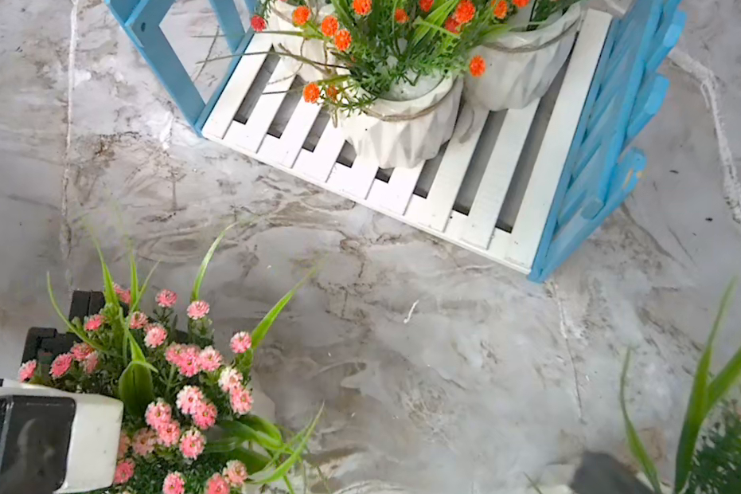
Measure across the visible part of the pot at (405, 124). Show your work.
Real size ≈ 8.0 cm
Opposite edges: (360, 153), (460, 95)
Size in pixels = √((460 - 360)² + (153 - 95)²) = 116 px
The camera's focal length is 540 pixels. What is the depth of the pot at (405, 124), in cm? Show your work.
Distance from the camera = focal length · real size / size in pixels = 540 · 8.0 / 116 = 37.2 cm
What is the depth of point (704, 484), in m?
0.205
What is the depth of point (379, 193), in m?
0.406
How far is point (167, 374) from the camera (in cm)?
25.9
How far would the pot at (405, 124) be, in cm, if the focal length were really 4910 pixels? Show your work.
Distance from the camera = focal length · real size / size in pixels = 4910 · 8.0 / 116 = 338.6 cm
